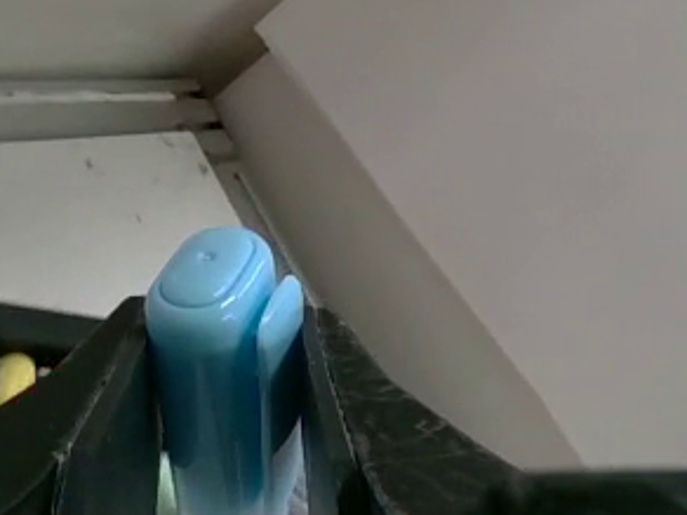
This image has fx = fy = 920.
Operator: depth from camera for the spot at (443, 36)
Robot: That's 60.1 centimetres.
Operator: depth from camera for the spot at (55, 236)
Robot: That's 51.6 centimetres.
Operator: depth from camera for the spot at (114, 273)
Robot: That's 53.5 centimetres.
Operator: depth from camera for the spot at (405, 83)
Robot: That's 61.6 centimetres.
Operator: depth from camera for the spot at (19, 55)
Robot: That's 55.0 centimetres.
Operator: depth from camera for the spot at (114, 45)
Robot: That's 60.4 centimetres.
